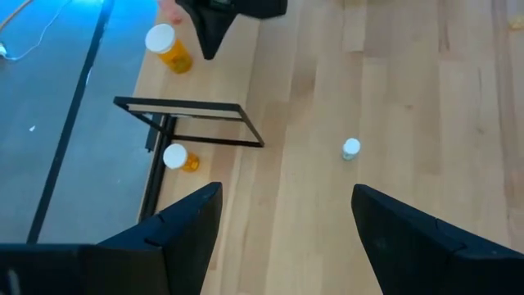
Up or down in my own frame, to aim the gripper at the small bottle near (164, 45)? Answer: up
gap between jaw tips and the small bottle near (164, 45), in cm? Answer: 36 cm
